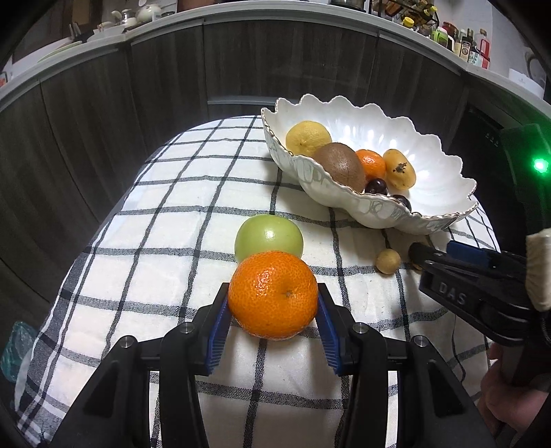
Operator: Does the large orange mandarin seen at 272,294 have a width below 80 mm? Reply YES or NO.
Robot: YES
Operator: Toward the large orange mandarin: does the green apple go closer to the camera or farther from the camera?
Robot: closer
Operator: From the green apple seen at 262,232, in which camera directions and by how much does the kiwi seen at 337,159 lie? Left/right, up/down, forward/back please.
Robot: right by 68 mm, up by 70 mm, forward by 48 mm
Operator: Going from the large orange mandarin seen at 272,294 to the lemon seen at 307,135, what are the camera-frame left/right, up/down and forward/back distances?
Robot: right by 38 mm, up by 135 mm, forward by 123 mm
